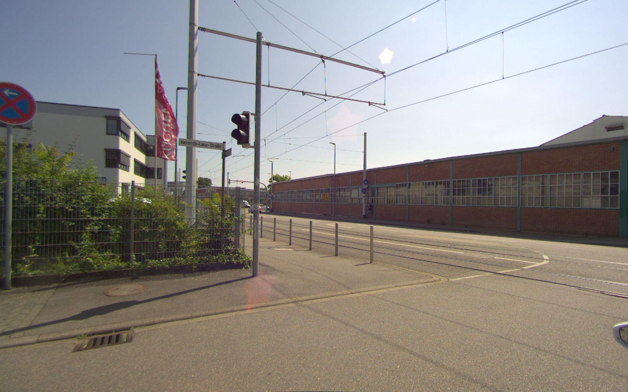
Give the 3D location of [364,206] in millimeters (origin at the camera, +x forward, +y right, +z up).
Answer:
(35967, 5343, -933)

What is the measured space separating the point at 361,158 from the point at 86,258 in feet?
104

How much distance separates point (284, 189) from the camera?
59.0 metres

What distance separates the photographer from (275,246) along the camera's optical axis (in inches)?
413

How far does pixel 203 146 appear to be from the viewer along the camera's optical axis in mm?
6988

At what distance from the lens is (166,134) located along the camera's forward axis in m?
14.9

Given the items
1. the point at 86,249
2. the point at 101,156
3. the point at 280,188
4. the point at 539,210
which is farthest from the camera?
the point at 280,188

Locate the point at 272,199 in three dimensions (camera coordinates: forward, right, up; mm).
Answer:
(64692, -8894, -238)

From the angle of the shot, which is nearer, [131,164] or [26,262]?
[26,262]

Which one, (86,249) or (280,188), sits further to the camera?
(280,188)

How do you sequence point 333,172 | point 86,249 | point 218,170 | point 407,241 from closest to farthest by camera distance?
point 86,249
point 218,170
point 407,241
point 333,172

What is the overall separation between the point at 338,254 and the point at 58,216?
20.8ft

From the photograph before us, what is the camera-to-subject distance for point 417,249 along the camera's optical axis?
34.5ft

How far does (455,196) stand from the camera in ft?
85.6

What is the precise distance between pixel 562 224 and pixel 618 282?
617 inches

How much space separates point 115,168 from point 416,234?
33524 millimetres

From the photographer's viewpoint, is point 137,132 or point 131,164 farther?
point 137,132

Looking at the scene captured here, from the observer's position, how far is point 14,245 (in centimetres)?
536

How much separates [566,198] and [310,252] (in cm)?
1835

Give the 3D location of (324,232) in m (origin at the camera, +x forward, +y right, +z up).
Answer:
(15.98, 0.42, -1.63)

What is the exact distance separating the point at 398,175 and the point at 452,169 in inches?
247

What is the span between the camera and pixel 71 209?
229 inches

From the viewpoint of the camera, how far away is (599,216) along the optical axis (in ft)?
58.6
